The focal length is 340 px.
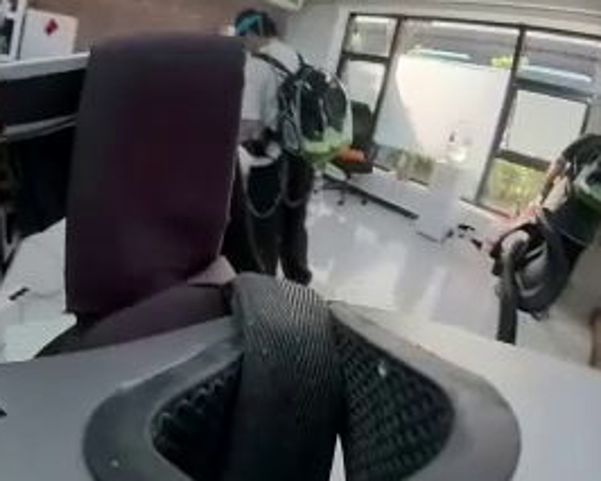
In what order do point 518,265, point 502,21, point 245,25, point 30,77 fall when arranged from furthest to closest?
point 502,21 > point 245,25 > point 518,265 > point 30,77

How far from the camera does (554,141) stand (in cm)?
302.5

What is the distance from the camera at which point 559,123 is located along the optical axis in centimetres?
295.0

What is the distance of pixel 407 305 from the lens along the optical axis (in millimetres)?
2413

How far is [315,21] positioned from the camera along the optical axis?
14.901 ft

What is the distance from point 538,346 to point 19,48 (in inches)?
202.99

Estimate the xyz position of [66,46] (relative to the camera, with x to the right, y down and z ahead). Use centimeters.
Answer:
(-250.8, -187.1, 277.8)

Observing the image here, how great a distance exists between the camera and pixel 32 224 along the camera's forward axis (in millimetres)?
176

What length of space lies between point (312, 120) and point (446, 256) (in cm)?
240.2

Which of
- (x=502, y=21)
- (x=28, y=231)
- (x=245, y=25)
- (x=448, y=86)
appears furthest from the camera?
(x=448, y=86)

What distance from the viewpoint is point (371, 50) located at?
166.15 inches

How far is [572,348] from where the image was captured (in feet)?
6.86

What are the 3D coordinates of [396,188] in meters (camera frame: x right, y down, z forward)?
(1.204, -0.619, 4.165)

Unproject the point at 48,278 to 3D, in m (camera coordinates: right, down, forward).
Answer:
(-1.386, 0.282, 1.720)

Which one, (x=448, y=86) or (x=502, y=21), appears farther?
(x=448, y=86)

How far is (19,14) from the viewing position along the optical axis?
229.9cm

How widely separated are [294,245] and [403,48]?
11.623 feet

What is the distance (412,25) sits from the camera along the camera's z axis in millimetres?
3772

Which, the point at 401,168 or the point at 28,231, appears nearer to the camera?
the point at 28,231

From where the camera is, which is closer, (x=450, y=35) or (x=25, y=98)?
(x=25, y=98)

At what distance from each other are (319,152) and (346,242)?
5.969 feet

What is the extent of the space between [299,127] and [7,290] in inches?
67.17

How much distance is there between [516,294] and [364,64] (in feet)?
14.94
